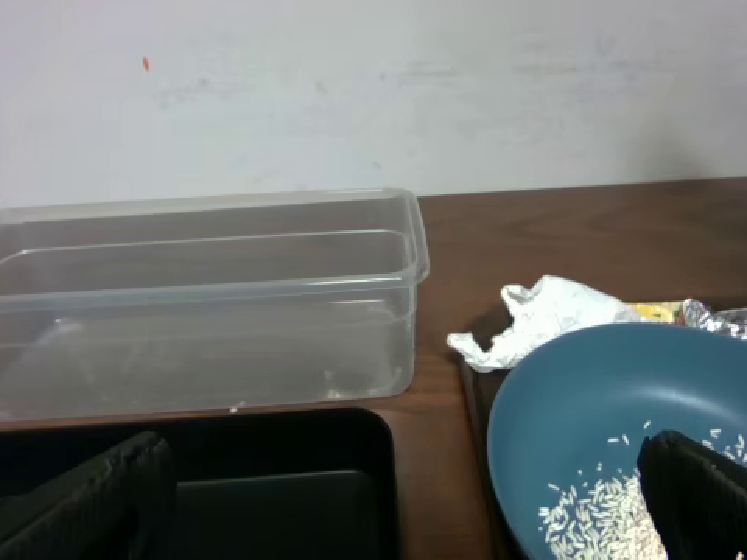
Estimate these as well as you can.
> I want to know the distance between the gripper fingertips and the dark-blue bowl at (617,375). A rough figure will do.
0.25m
